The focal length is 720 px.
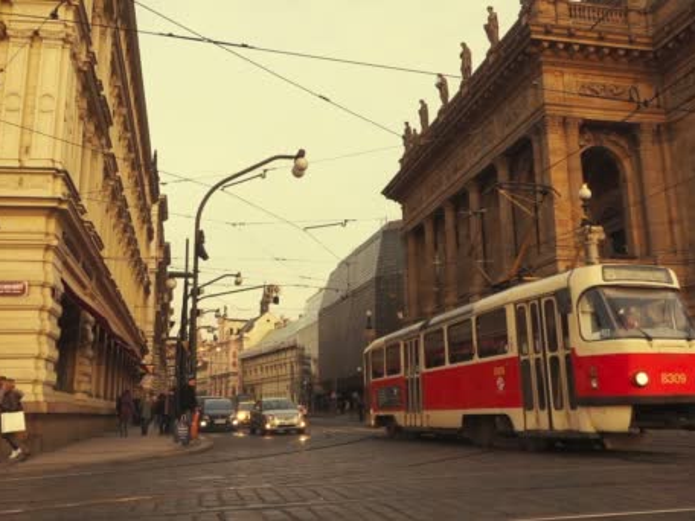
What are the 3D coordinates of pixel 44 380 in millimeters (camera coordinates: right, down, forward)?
(-6458, 2554, 15189)

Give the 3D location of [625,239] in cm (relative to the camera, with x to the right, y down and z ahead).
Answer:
(1340, -99, 3476)

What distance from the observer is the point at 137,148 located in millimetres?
37101

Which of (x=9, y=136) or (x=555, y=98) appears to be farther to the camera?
(x=555, y=98)

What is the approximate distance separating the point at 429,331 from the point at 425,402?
71.4 inches

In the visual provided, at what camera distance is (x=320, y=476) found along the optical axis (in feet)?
33.6

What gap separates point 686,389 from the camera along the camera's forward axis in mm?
11492

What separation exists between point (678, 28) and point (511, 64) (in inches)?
288

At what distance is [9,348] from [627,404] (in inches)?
473

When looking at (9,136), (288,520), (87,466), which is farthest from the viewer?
(9,136)

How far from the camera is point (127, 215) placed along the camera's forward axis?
103 ft

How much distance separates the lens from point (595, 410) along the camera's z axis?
11.6m

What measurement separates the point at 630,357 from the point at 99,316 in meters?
13.6

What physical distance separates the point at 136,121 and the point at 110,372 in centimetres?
1399

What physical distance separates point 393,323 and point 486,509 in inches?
2395

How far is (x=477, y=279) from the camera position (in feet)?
134

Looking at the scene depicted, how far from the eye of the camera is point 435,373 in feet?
57.2

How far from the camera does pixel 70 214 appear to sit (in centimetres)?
1621

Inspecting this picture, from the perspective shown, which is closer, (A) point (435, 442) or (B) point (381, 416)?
(A) point (435, 442)

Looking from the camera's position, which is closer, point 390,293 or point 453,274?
point 453,274

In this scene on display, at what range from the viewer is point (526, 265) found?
34087 mm

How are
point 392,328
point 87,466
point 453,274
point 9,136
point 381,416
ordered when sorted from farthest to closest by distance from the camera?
point 392,328
point 453,274
point 381,416
point 9,136
point 87,466

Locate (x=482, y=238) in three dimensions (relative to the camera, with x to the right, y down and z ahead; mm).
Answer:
(7803, -1278, 41608)
